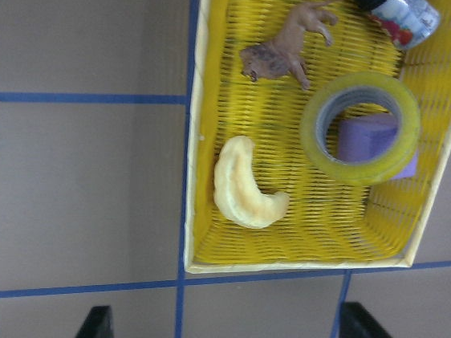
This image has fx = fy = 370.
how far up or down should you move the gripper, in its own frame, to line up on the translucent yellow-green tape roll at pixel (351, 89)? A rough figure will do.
up by 12 cm
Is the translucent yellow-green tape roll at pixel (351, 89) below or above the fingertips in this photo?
above
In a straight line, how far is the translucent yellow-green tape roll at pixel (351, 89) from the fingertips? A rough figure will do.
approximately 30 cm
